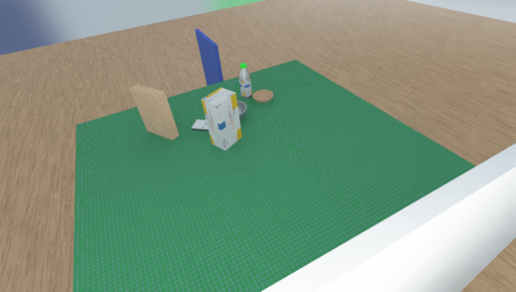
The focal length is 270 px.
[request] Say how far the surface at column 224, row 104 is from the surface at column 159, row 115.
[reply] Approx. 28 cm
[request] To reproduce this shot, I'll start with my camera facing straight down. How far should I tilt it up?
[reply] Approx. 50°
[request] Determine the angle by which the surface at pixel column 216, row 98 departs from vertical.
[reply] Approx. 90°
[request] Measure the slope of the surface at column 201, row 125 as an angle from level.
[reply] Approx. 1°
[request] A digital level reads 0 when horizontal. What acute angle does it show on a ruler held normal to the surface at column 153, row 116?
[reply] Approx. 0°
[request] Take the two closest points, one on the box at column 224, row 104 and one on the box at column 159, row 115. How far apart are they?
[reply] Approx. 16 cm
